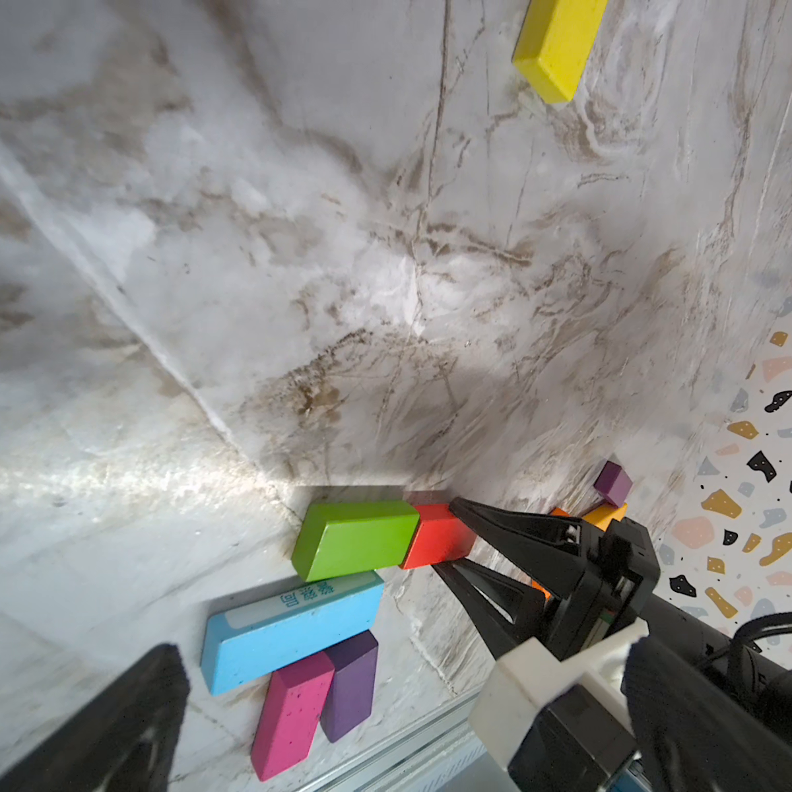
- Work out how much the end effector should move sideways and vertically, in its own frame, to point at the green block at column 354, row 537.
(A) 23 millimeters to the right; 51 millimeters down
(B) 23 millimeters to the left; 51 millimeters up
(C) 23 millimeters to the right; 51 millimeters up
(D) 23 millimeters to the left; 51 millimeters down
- D
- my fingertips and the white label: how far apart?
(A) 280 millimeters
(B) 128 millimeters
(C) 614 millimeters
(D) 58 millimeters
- B
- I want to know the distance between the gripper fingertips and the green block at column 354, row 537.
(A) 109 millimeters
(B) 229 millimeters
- A
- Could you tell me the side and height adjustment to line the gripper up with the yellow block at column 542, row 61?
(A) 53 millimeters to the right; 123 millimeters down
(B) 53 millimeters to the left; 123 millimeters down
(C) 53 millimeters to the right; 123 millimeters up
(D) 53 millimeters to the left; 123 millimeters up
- C
